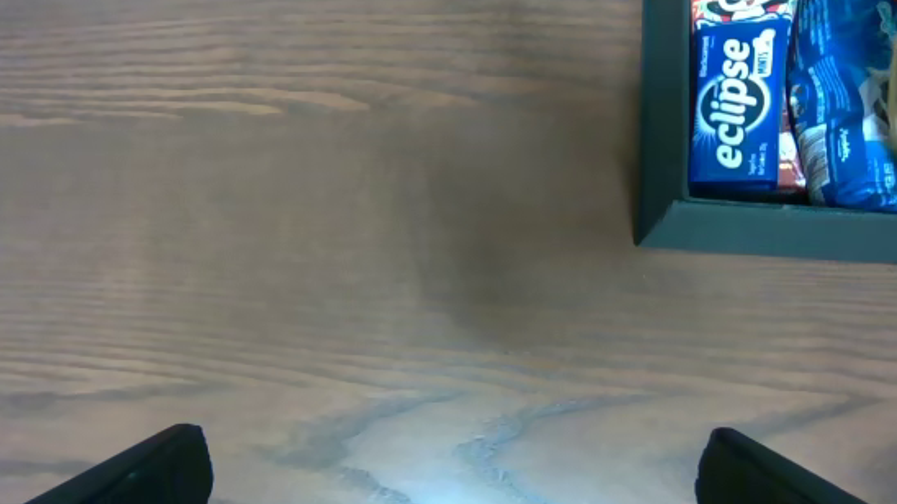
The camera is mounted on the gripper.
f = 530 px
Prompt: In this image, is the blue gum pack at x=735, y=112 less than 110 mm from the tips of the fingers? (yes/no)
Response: No

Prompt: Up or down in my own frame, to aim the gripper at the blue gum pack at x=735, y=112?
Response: Up

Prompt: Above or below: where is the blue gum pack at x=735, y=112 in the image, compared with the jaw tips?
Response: Above

